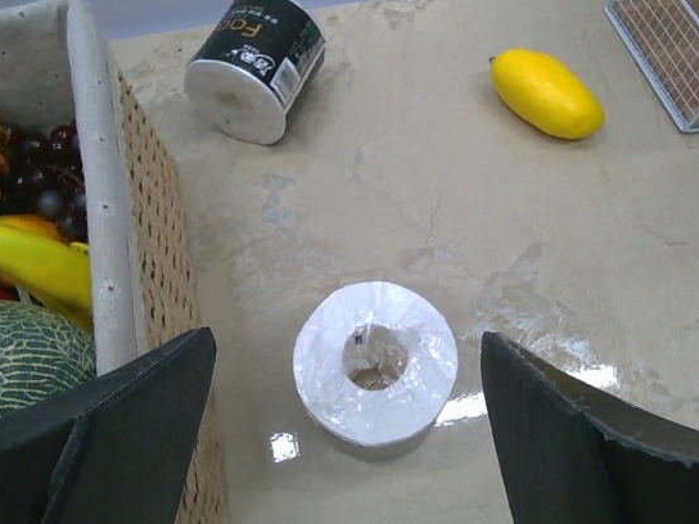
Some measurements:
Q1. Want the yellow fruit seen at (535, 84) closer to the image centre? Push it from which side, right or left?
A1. Right.

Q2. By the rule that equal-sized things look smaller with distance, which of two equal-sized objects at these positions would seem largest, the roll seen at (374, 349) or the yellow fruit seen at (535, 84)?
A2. The roll.

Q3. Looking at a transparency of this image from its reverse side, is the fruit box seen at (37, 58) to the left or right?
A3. Right.

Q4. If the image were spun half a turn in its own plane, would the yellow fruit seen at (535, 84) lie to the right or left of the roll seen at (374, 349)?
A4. Left.

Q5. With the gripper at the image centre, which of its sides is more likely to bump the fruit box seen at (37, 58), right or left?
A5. Left.

